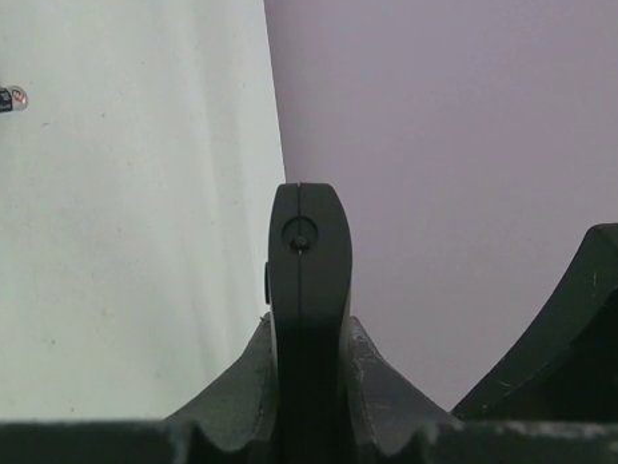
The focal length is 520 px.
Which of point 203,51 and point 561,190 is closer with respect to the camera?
point 203,51

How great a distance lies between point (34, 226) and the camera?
0.224m

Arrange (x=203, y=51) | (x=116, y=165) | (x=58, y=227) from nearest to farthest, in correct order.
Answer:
(x=58, y=227)
(x=116, y=165)
(x=203, y=51)

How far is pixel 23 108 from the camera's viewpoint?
215mm

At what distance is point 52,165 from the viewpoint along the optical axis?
0.239 meters

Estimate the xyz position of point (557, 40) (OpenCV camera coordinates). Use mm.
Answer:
(315, -242, 655)

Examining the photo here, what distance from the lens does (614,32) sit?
2.105 feet

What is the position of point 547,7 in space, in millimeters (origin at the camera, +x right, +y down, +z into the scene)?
(302, -283, 653)

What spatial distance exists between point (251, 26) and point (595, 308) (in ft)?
1.725

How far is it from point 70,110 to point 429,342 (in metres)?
0.607

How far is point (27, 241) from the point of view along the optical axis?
21.9 cm

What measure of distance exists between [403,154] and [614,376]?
1.913 ft

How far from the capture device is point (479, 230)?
2.318ft

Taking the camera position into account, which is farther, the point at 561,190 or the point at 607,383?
the point at 561,190

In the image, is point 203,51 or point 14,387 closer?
point 14,387

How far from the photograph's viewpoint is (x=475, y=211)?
27.75 inches

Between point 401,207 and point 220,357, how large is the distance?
1.291 ft

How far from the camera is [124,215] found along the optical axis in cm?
29.4

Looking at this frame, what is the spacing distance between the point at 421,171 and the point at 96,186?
0.516 meters

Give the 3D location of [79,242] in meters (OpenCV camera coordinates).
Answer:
(-0.111, 0.005, 0.254)

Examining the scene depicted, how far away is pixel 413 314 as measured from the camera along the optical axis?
2.433 feet

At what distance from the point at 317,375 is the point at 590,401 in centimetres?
11.1

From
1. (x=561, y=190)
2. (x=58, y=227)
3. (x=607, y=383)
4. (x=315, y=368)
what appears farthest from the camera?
(x=561, y=190)
